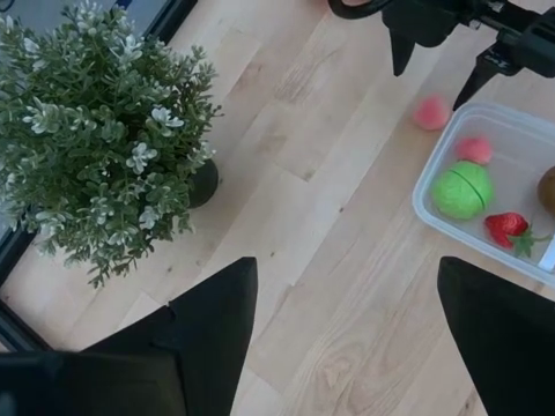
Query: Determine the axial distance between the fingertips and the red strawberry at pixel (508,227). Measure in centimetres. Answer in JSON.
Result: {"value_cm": 20.4}
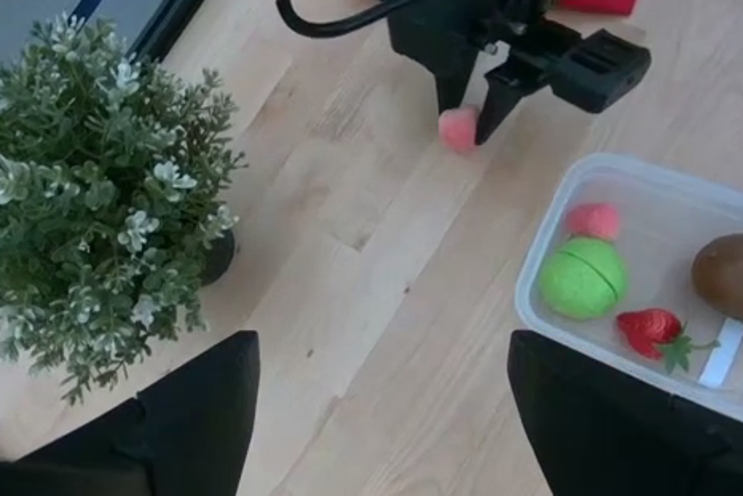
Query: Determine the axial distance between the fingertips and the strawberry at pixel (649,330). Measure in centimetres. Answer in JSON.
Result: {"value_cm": 18.5}
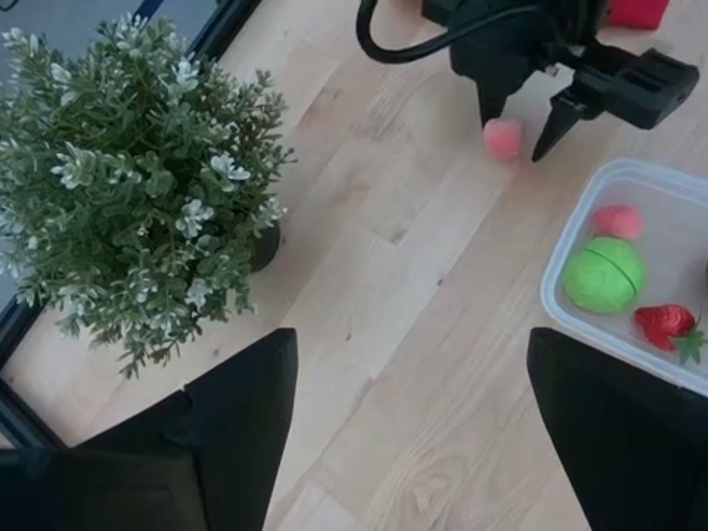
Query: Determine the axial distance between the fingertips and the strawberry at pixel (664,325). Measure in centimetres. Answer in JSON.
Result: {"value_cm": 18.5}
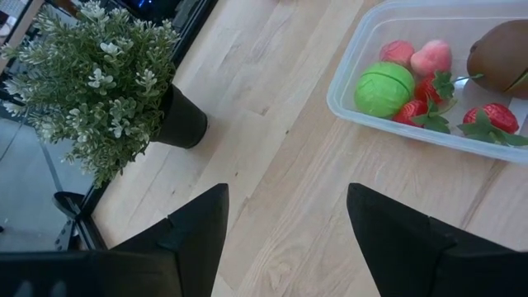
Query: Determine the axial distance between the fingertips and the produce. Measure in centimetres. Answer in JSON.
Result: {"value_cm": 15.1}
